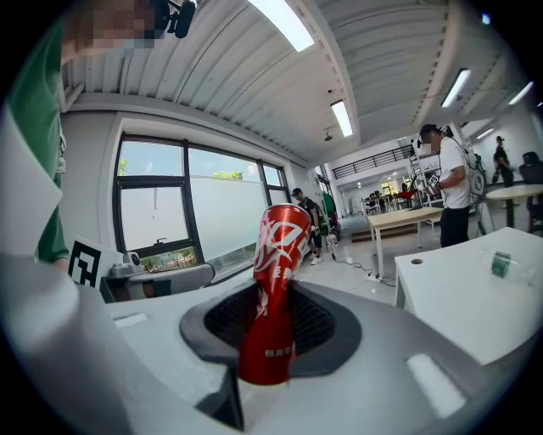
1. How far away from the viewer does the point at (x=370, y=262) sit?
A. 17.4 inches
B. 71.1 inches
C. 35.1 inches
B
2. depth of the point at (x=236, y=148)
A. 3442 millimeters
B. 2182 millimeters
B
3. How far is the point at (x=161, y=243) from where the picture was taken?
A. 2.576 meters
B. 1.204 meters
B
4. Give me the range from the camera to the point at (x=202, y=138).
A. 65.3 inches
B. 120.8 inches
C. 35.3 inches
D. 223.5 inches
A
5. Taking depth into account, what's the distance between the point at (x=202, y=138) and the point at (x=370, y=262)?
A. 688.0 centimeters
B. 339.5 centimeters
B
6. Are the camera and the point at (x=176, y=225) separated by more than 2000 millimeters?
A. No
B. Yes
A
